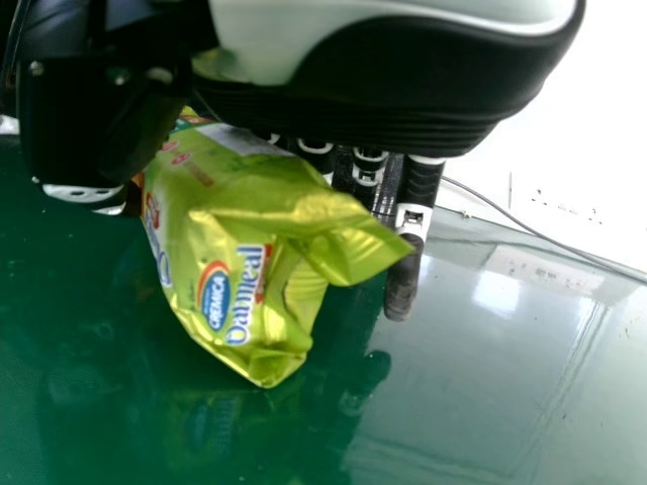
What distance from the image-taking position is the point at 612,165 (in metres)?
0.529

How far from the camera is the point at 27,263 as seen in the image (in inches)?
3.76

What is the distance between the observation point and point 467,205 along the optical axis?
0.579 metres

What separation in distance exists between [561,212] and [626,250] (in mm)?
138

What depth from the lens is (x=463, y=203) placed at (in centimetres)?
58.0

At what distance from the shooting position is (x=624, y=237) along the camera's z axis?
55.1 cm

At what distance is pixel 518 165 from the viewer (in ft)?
1.844

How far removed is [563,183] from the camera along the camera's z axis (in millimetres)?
557

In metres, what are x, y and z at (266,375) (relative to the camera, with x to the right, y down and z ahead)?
(-0.019, 0.032, 0.082)

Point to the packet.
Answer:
(254, 244)

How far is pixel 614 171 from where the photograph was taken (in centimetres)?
53.1

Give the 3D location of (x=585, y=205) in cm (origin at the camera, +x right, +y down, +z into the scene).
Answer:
(38.9, -5.2, 55.8)

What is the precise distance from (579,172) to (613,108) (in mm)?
120

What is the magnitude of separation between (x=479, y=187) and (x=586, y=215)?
195 millimetres
